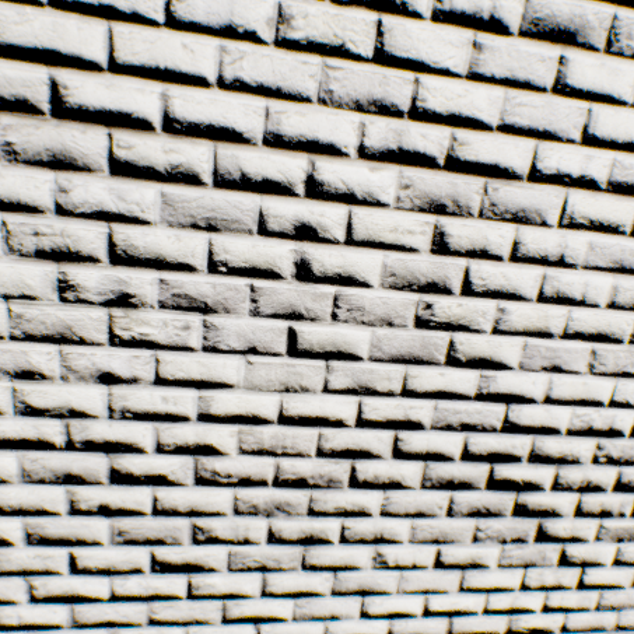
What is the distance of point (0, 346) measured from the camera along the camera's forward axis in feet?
3.95

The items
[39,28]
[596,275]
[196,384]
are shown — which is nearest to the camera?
[39,28]

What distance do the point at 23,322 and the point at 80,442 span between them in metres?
0.40

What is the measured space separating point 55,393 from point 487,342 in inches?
52.0

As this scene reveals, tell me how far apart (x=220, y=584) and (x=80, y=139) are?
1.48m

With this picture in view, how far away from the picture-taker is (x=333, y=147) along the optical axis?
1.19 metres

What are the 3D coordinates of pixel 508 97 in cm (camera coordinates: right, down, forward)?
(52, -60, 123)

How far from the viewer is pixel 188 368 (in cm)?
131

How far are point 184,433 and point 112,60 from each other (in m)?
1.03

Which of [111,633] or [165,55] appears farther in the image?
[111,633]

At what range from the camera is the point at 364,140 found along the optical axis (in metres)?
1.20

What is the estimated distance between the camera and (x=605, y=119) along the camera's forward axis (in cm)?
130

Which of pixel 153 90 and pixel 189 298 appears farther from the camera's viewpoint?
pixel 189 298

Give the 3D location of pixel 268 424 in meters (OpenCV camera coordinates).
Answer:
(-0.16, 0.34, 1.41)

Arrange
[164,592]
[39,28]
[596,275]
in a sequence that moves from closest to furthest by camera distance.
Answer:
[39,28] → [596,275] → [164,592]

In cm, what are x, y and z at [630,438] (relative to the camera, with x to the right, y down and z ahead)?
(113, 44, 167)

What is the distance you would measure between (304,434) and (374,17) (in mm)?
1187

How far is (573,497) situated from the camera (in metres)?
1.71

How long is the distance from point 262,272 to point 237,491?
74cm

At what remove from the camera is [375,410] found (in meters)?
1.46

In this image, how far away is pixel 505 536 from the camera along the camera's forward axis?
1715 mm

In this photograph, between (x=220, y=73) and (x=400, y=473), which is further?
(x=400, y=473)

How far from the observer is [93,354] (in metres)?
1.25
